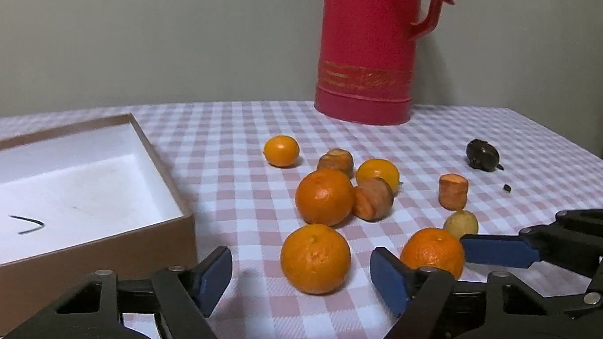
In this image, the depth of the orange located at (315,252) is roughly 7 inches.
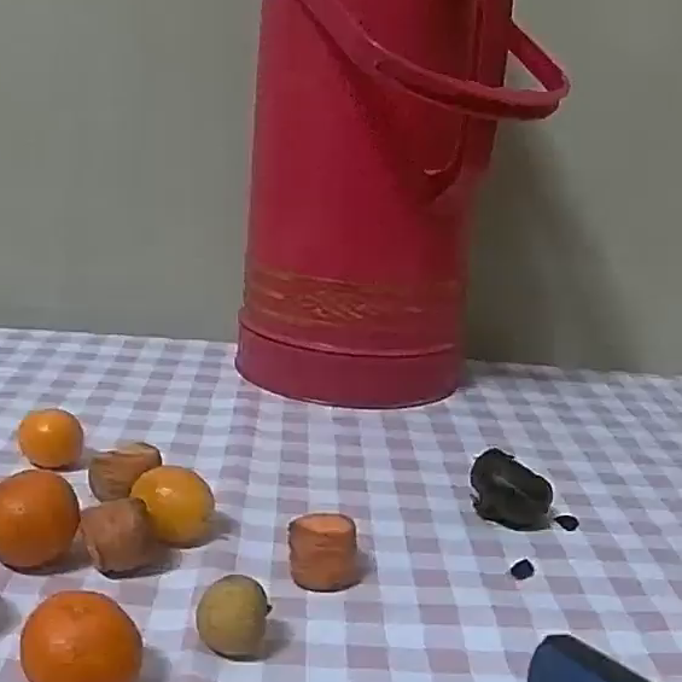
In this image, the depth of the dark shrivelled fruit located at (511,491) is roughly 16 inches.
